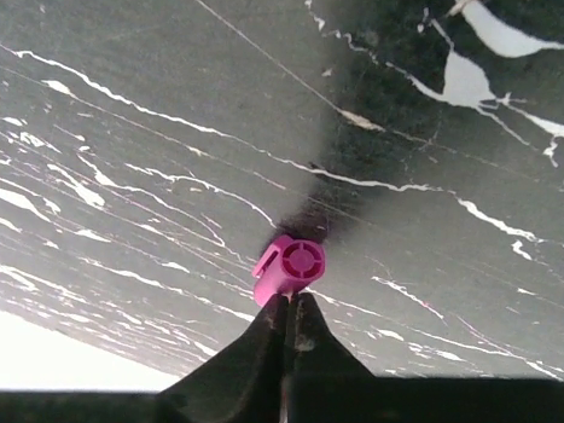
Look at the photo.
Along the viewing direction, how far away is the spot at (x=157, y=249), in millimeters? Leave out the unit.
188

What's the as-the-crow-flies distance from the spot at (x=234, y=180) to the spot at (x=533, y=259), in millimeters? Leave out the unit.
67

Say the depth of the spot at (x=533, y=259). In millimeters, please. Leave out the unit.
104

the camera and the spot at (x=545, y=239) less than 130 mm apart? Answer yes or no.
yes

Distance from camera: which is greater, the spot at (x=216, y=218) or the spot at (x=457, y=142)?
spot at (x=216, y=218)

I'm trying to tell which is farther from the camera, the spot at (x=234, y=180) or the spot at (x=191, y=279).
spot at (x=191, y=279)

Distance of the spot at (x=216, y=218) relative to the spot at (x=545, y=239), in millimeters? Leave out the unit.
83

